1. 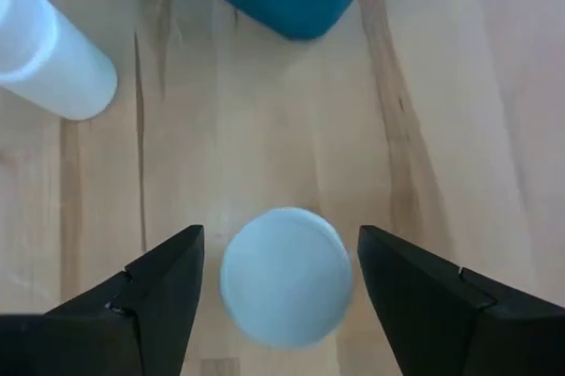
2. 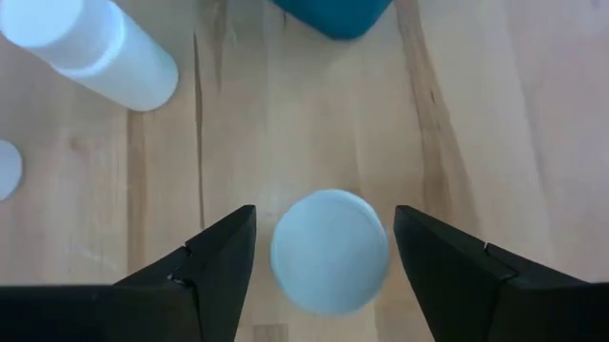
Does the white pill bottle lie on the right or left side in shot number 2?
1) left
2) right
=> 1)
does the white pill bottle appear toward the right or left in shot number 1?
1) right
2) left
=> 2)
